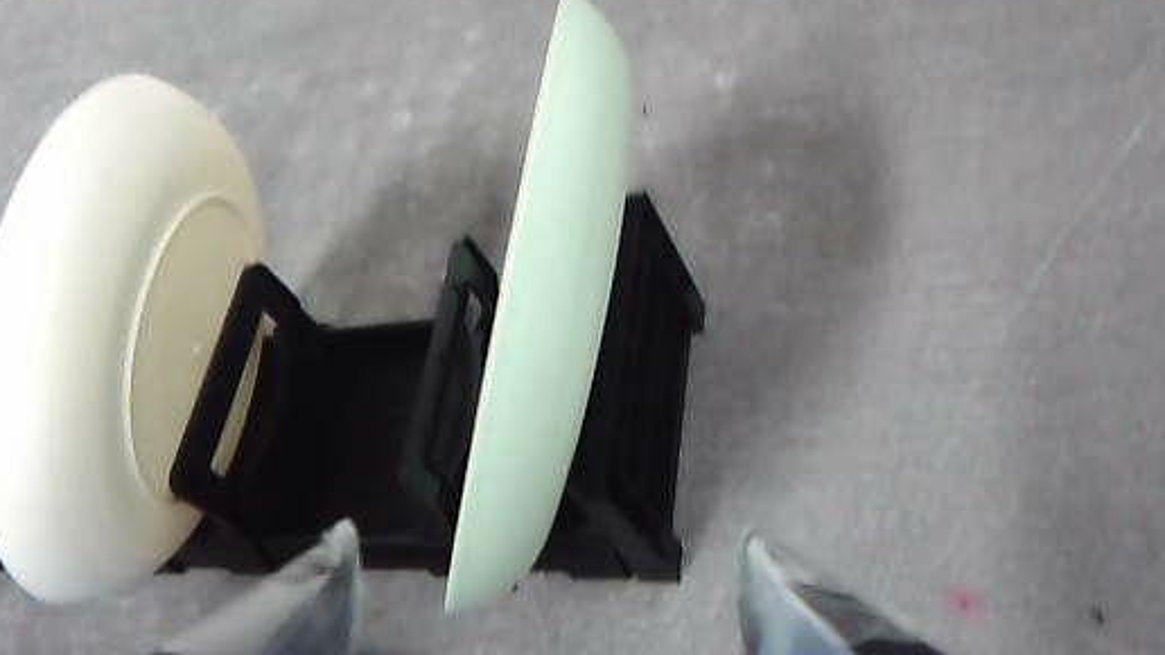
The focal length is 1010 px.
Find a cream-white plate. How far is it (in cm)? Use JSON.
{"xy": [104, 330], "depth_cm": 31.6}
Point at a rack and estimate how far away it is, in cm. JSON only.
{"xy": [339, 432], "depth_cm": 45.5}
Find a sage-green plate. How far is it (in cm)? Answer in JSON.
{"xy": [547, 299], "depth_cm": 23.9}
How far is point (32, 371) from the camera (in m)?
0.296
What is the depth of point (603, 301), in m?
0.258
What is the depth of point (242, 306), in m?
0.419
